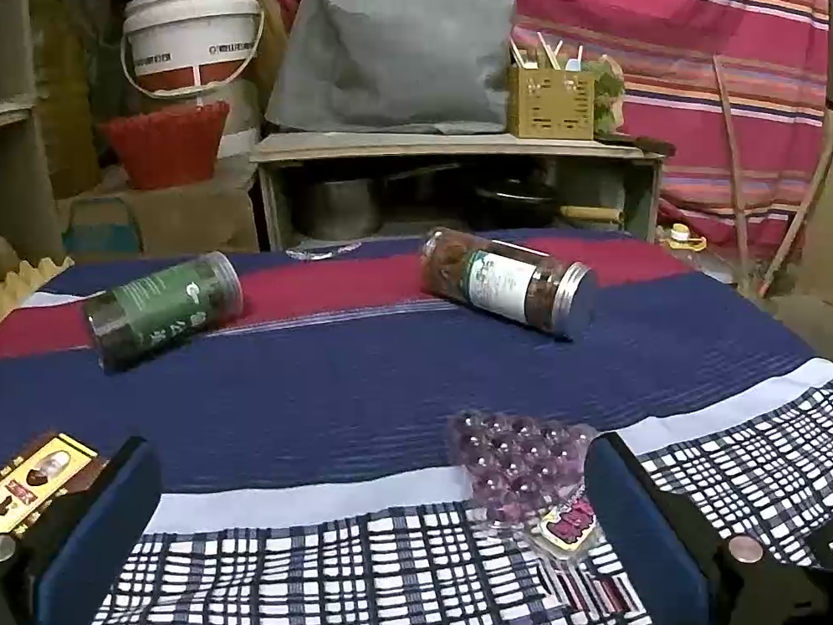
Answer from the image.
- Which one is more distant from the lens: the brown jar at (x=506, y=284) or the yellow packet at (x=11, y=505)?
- The brown jar
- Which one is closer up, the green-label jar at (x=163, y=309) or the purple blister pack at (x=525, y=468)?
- The purple blister pack
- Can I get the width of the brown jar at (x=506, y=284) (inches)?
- About 2.3 in
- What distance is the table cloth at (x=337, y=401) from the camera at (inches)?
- About 12.9 in
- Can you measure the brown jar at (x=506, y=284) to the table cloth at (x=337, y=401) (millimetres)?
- About 157 mm
